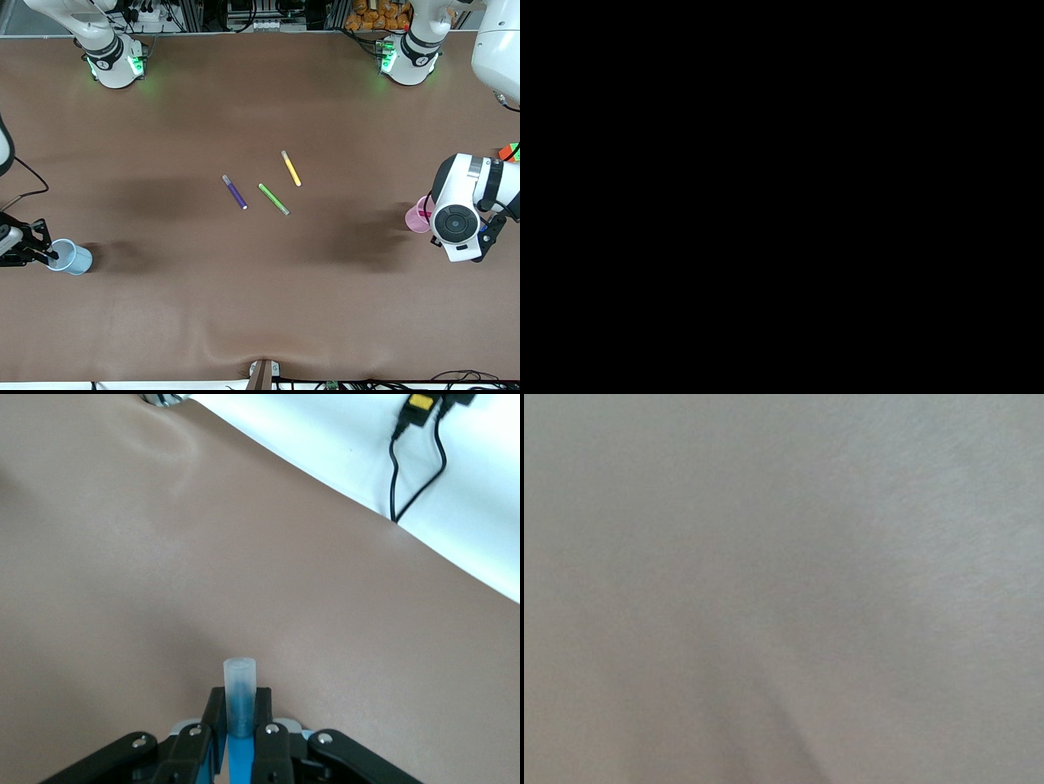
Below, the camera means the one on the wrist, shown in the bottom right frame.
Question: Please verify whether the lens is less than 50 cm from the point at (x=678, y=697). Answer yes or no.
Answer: yes

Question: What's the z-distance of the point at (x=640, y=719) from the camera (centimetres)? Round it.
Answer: 31 cm

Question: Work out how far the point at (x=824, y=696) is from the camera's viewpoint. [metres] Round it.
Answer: 0.27 m

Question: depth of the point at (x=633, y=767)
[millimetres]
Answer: 303 mm

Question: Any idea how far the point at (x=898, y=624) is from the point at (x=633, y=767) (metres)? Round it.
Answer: 0.15 m

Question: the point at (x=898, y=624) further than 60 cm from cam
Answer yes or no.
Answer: no

